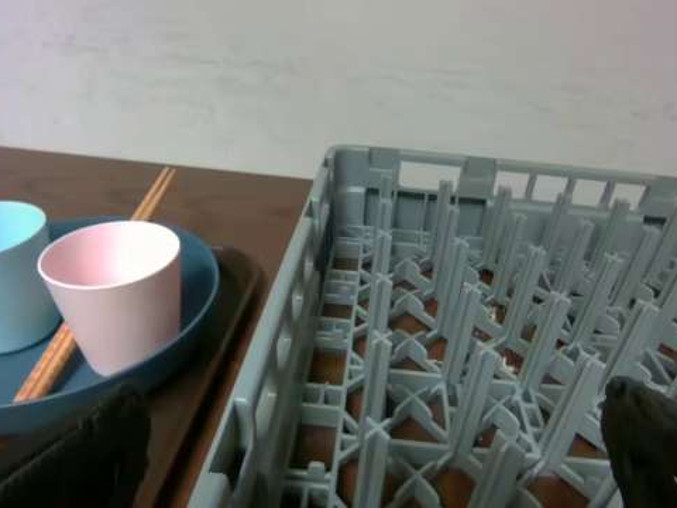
20 centimeters: is point column 144, row 229 farther than that from the camera? Answer yes or no.
=> Yes.
Is point column 584, row 52 more remote from the camera than point column 653, row 210? Answer yes or no.
=> Yes.
What's the distance from my viewpoint to point column 674, row 189? Answer in a sentence.
=> The camera is 39.4 centimeters from point column 674, row 189.
In this picture, how far from the camera is point column 4, row 154? Answer in a sentence.
=> Its depth is about 63.0 centimeters.
Depth estimate for point column 608, row 129, please. Tell me briefly.
=> About 51.9 centimeters from the camera.
What is the distance between point column 674, row 189 and point column 584, row 52, measured point to point? Tell me briefly.
=> Roughly 18.9 centimeters in a straight line.
